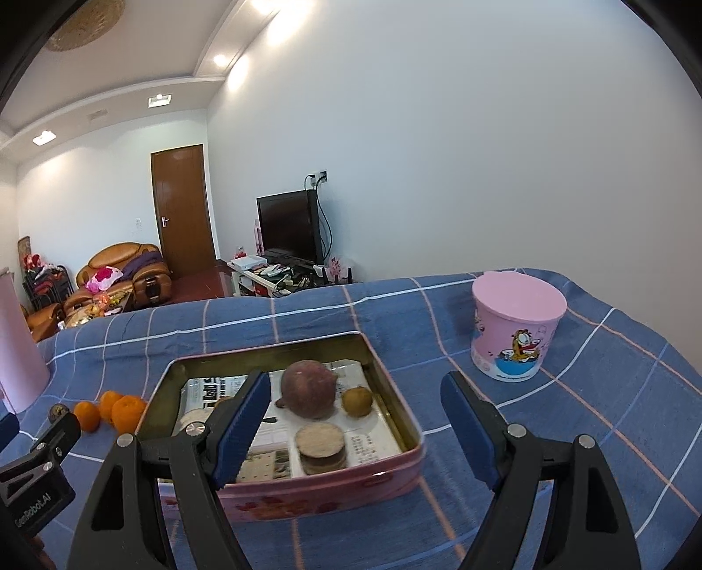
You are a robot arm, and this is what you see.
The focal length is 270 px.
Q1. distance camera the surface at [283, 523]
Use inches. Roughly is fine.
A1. 5 in

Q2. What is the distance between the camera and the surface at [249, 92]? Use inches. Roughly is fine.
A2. 76 in

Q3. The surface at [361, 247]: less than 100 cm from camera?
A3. no

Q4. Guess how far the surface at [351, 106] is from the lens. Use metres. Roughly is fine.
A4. 1.18 m

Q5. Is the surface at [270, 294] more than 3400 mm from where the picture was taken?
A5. no

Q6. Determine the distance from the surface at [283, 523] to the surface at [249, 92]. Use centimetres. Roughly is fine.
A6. 306 cm

